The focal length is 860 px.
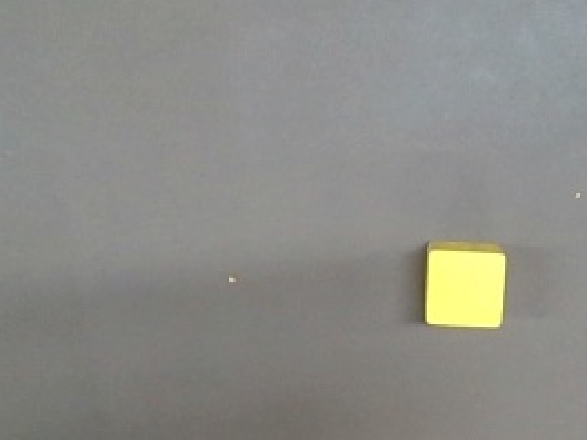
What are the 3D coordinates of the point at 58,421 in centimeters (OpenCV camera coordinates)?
(-17.2, 14.9, 64.7)

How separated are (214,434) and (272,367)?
0.223ft

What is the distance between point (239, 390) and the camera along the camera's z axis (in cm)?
62.5

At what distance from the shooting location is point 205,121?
609 millimetres

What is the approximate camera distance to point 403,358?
1.988ft

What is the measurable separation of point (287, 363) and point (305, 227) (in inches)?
3.88

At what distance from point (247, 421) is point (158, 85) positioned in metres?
0.241

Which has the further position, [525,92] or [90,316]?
[90,316]

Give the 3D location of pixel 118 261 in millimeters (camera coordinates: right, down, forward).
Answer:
(-121, 30, 627)

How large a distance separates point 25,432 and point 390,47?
382mm

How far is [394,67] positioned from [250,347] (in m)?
0.218

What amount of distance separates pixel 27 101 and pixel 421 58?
0.266 metres

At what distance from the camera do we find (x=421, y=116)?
1.928 ft

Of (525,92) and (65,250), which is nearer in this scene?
(525,92)

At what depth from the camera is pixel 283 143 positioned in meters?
0.603

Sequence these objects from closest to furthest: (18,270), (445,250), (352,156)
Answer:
(445,250), (352,156), (18,270)

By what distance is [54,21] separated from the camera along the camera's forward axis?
0.616m

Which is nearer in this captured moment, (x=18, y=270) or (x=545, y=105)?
(x=545, y=105)

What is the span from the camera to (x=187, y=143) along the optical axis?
2.008ft

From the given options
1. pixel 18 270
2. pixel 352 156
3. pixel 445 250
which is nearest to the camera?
pixel 445 250

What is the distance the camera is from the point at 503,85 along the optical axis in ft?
1.896

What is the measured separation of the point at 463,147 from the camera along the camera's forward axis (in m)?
0.586

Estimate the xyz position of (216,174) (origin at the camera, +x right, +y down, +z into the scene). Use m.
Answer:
(-0.051, -0.030, 0.611)
